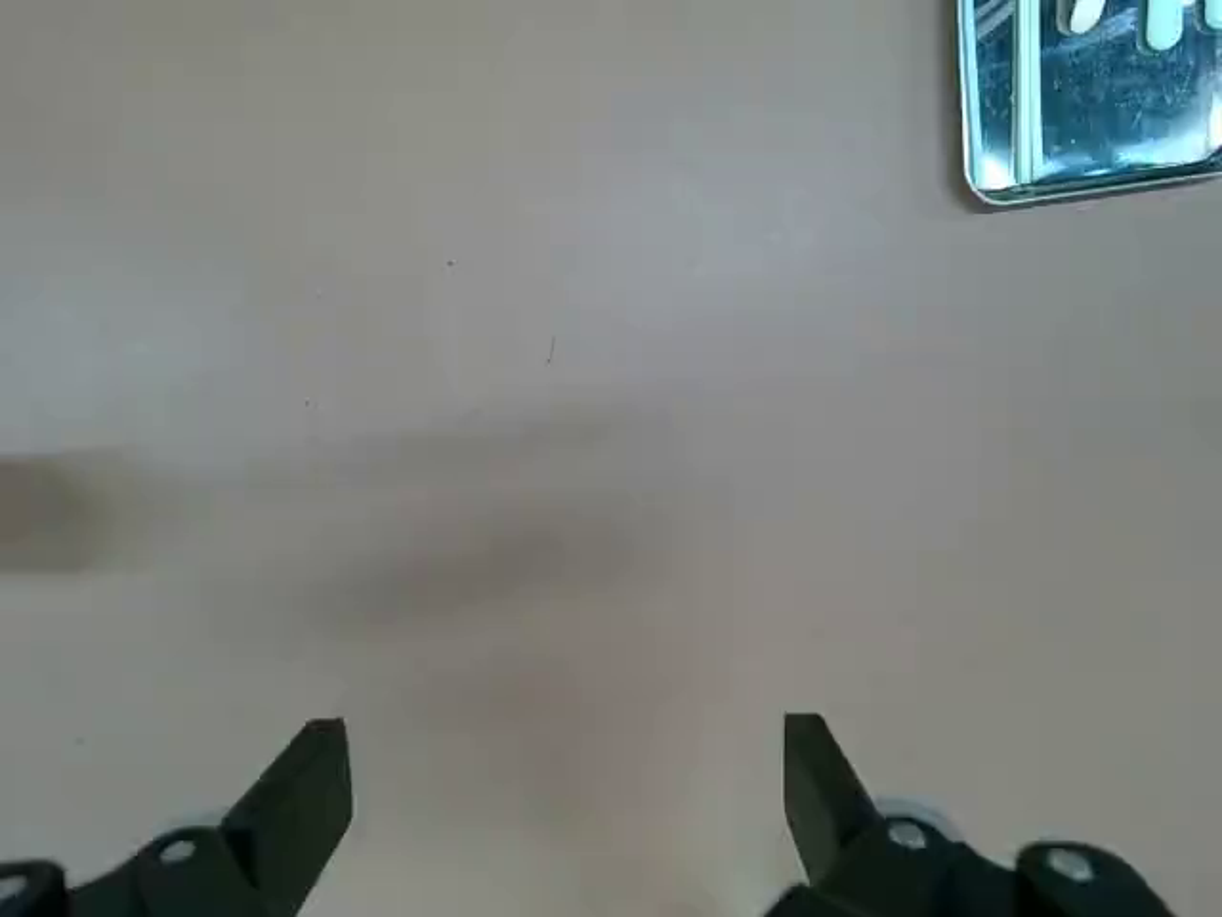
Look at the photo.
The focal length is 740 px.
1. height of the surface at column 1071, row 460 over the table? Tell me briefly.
Its height is 0.0 cm.
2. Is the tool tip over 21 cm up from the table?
yes
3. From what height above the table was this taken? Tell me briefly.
It's 56.0 cm up.
